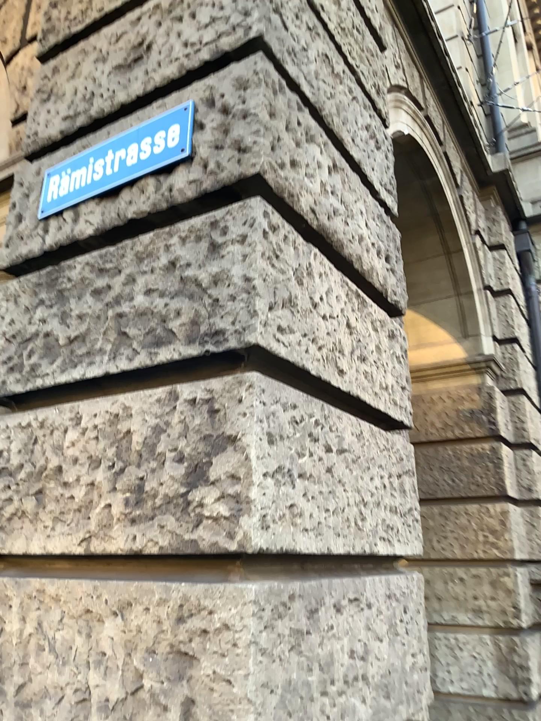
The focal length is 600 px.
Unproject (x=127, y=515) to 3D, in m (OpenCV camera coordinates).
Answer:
(-0.38, 0.43, 1.59)

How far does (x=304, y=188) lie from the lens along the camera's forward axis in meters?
1.95

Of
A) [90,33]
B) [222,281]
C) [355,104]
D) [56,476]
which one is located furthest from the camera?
[355,104]

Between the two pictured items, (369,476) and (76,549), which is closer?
(76,549)

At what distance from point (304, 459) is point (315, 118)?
4.12 ft

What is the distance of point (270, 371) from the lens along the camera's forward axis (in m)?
1.70

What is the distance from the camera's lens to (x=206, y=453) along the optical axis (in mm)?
1509

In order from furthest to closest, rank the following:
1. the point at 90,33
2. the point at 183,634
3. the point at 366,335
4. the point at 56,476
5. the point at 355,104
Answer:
the point at 355,104 > the point at 90,33 > the point at 366,335 > the point at 56,476 > the point at 183,634

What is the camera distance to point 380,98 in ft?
9.96

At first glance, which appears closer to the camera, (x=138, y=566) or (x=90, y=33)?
(x=138, y=566)

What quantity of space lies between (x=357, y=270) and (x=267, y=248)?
66 cm

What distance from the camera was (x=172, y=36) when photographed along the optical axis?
2096 mm

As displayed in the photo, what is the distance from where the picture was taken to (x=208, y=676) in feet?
4.37

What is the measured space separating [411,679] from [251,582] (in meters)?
1.00

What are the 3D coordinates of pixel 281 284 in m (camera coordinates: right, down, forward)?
(0.04, -0.19, 1.70)

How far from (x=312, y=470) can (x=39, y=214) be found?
4.53ft

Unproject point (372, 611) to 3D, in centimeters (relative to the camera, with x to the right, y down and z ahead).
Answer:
(32, 80, 186)

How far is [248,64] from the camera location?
1884 mm

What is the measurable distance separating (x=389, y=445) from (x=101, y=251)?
1248 millimetres

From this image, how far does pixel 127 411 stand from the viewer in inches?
66.7

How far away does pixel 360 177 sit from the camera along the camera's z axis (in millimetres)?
2494

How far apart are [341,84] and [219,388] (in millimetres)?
1570

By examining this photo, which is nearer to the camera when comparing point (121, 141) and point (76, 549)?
point (76, 549)
